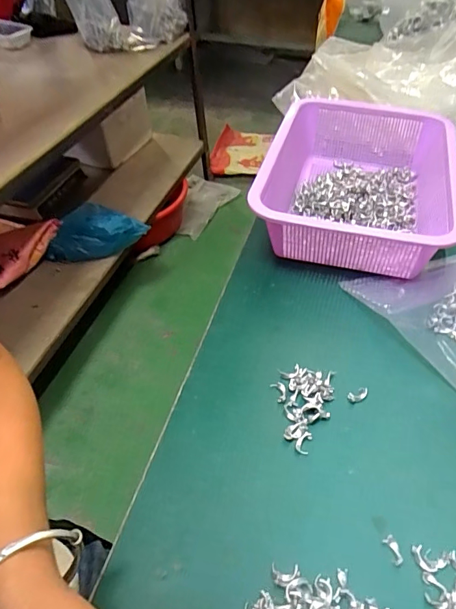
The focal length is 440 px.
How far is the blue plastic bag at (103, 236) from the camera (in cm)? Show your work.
Endpoints: (57, 229), (148, 229)
Actual size ≈ 26.7 cm
Apparent size = 148 - 57 = 91 px
Depth = focal length × actual size / apparent size = 440 × 26.7 / 91 = 129.1 cm
